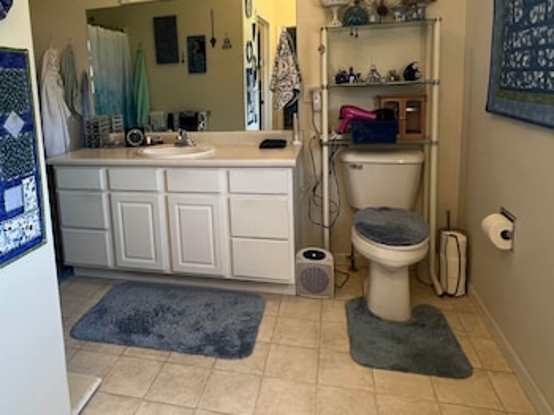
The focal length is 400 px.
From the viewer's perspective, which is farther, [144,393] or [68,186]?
[68,186]

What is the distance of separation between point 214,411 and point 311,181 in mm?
1505

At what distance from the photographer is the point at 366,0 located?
2.37 metres

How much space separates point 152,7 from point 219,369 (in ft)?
7.41

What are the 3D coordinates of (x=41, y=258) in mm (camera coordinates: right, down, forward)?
(-801, 169, 1314)

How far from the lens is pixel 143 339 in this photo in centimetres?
213

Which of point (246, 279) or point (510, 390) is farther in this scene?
point (246, 279)

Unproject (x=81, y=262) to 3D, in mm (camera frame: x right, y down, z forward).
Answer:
(-1321, 351, 2633)

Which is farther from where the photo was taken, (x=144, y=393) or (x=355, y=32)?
(x=355, y=32)

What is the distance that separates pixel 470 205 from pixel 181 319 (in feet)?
5.80

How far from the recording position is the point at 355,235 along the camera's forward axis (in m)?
2.25

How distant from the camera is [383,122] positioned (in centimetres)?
239

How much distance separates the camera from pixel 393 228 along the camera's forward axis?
7.22 ft

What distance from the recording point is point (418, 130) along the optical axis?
2509 mm

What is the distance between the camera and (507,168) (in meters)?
1.97

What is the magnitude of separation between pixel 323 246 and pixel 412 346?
868mm

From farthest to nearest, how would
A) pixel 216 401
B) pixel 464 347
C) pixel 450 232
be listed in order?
pixel 450 232
pixel 464 347
pixel 216 401

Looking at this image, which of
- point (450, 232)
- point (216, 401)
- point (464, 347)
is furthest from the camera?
point (450, 232)

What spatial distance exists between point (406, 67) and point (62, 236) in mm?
2470

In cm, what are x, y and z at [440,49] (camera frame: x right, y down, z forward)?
(97, -97, 245)

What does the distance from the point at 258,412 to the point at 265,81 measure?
72.4 inches

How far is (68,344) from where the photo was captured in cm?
208

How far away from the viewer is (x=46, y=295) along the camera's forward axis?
1354 mm
